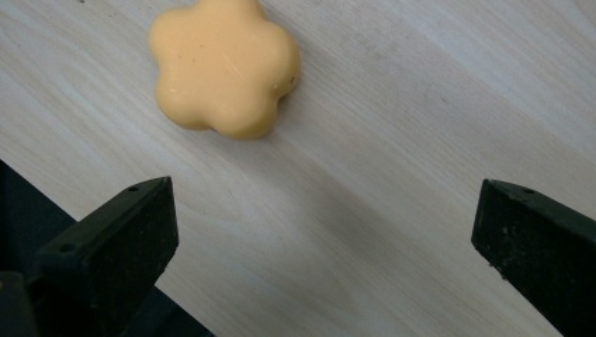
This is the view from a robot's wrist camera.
The spot at <284, 294> appears at a camera distance of 16.0 cm.
The z-distance from the camera to the spot at <384, 233> is 15.3 cm.
The segment joining the spot at <27, 87> and the spot at <284, 294> has a length of 18.1 cm.
Of the spot at <27, 87> and the spot at <460, 68>, the lower depth value goes to the spot at <460, 68>.
Seen from the camera, the spot at <426, 205> lies at a depth of 15.0 cm.
The distance between the lens and the spot at <301, 204> is 15.6 cm.
The z-distance from the camera to the spot at <428, 221> is 15.1 cm.
In the real scene, the spot at <428, 221> and the spot at <426, 205> are separated by 0.8 cm, point to point.
